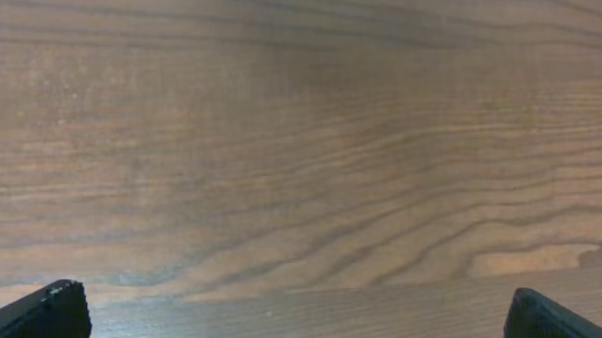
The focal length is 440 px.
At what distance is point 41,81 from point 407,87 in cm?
28.6

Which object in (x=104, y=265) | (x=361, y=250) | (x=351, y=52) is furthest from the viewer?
(x=351, y=52)

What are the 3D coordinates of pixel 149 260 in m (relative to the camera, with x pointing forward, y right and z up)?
(0.317, -0.109, -0.066)

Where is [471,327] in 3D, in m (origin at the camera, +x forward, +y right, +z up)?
(0.350, 0.133, -0.124)

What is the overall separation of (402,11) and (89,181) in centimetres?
28.8

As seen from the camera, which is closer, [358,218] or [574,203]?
[358,218]

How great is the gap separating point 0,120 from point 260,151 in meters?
0.189

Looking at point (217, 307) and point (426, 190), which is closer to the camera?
point (217, 307)

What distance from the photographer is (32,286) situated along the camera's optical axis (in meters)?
0.301

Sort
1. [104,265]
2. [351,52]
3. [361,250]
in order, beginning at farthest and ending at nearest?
[351,52]
[361,250]
[104,265]

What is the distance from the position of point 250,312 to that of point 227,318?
17mm

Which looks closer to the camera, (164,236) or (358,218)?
(164,236)

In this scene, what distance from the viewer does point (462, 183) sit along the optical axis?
36.6 centimetres

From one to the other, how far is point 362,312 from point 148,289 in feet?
0.519

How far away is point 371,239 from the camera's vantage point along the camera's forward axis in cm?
34.7

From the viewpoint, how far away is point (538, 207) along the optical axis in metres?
0.375

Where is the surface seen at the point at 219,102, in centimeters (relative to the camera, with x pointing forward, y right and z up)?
(34.1, -6.4, 5.1)

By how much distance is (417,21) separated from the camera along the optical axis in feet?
1.248

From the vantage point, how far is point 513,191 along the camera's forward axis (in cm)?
37.3

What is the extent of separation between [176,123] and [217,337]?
0.524 feet

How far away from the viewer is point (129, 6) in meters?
0.340

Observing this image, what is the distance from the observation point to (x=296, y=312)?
32.9 centimetres

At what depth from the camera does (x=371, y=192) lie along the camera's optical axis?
352 mm
